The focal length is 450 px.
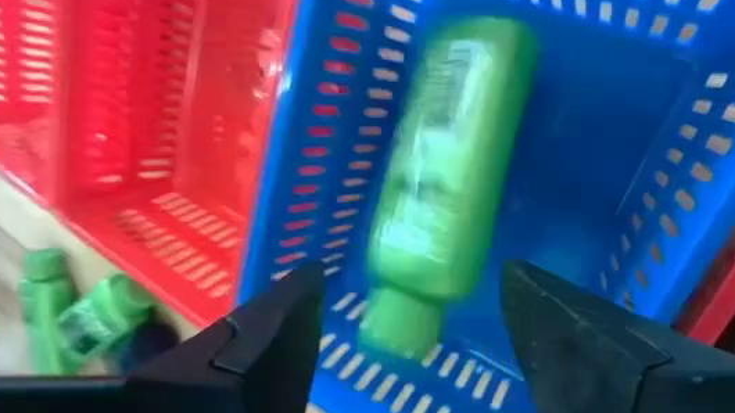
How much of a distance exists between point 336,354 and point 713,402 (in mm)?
131

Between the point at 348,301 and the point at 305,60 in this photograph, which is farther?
the point at 348,301

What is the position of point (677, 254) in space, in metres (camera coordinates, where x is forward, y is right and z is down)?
(0.096, 0.068, 0.010)

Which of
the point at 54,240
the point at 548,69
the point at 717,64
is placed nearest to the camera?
the point at 717,64

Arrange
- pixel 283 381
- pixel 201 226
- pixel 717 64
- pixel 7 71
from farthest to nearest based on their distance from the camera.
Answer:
1. pixel 7 71
2. pixel 201 226
3. pixel 717 64
4. pixel 283 381

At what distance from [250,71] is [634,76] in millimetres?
156

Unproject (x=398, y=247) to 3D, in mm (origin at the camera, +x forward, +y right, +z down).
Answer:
(131, 9, 12)

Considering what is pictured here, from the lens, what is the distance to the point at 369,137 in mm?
169

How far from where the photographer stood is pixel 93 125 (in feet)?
0.683

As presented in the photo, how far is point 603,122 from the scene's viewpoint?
0.141 m

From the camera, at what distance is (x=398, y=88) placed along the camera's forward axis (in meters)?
0.169

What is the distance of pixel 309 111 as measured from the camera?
140 mm

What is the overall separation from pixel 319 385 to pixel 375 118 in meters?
0.096

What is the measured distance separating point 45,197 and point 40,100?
4.10 inches

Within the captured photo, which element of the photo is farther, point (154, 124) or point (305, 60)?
point (154, 124)

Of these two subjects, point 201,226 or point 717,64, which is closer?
point 717,64

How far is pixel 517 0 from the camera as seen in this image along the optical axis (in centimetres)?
13.9

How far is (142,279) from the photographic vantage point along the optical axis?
18.7cm

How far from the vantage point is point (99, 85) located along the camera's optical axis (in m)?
0.202

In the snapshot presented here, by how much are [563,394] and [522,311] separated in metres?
0.019

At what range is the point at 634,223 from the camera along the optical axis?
13.3 centimetres

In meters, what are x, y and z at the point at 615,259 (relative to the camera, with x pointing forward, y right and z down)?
(0.139, 0.078, 0.017)

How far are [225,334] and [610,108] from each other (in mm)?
131
